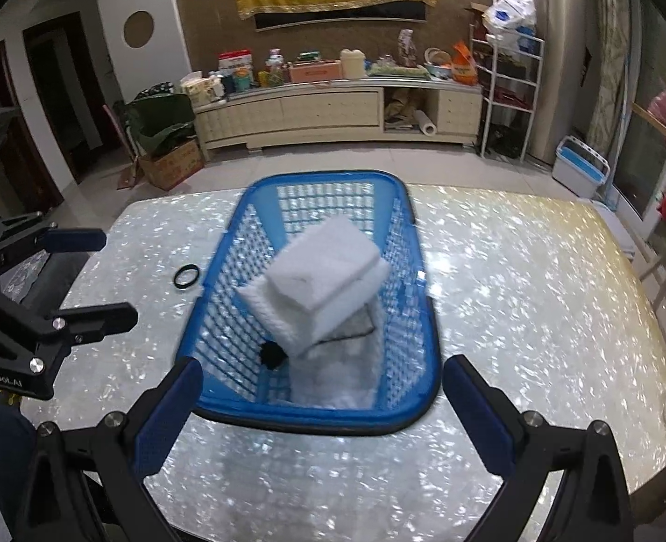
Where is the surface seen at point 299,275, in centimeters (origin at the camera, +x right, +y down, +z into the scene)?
(-2.8, 0.4, 24.0)

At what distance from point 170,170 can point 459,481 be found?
180.6 centimetres

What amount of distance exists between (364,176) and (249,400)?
0.878 feet

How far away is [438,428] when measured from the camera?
24.3 centimetres

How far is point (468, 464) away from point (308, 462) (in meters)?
0.159

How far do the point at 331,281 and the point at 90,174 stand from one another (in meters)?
3.395

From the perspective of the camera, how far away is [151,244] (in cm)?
47.2

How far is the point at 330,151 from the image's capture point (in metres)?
1.539

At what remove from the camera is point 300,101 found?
1.362 m

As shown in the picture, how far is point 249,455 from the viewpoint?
0.778 ft

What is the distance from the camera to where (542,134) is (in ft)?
4.129

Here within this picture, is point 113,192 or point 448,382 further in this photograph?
point 113,192

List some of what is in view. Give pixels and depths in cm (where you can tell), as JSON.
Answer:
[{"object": "blue basket", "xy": [424, 331], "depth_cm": 17.8}, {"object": "shiny table", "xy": [532, 284], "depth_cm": 34.5}, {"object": "black ring", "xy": [186, 277]}, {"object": "folded white towels", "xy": [322, 289], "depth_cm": 23.5}]

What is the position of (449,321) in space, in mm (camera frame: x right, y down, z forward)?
(142, 61, 324)

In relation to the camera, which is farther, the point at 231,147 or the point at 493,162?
the point at 231,147

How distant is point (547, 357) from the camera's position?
10.65 inches

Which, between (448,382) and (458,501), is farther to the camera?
(458,501)

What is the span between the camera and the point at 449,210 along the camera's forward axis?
1.515 ft
